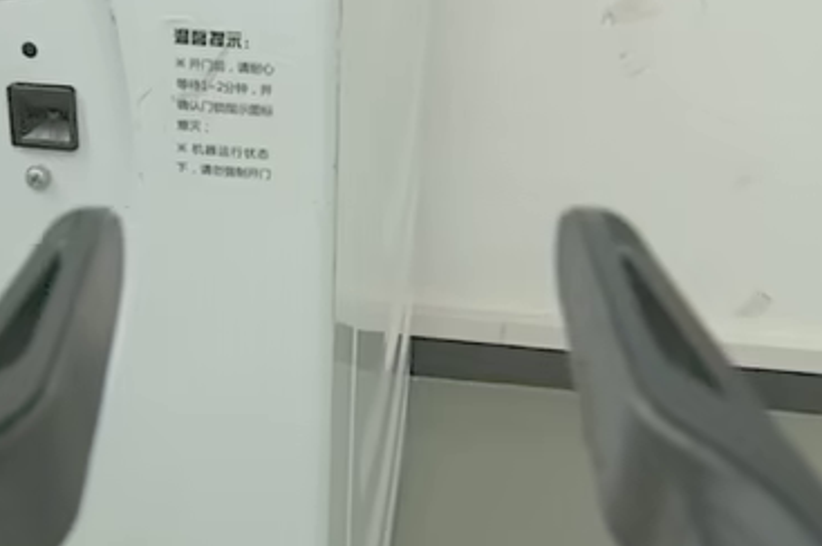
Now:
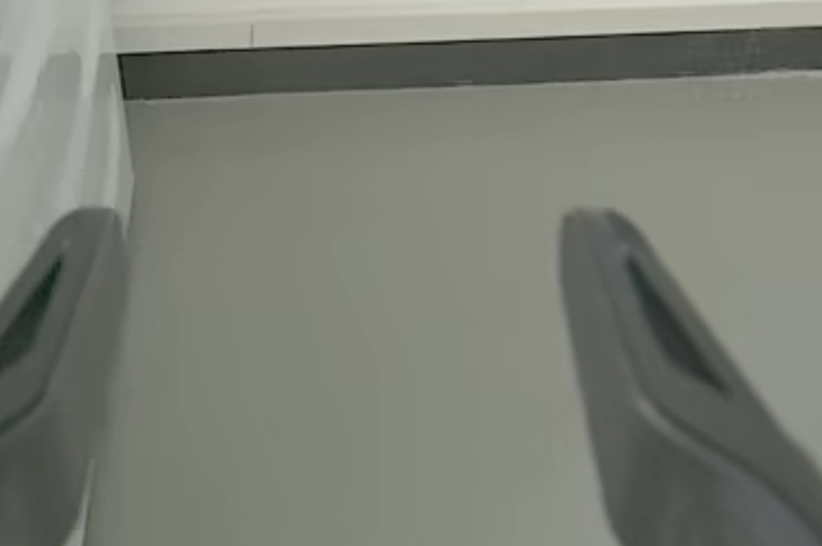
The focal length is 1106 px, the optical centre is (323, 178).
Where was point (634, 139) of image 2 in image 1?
out of view
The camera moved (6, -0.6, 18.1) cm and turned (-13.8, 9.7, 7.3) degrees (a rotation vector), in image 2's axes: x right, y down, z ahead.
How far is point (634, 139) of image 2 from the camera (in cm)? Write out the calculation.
Same point in image 1: out of view, so can't triangulate
Estimated depth ~ 87.1 cm
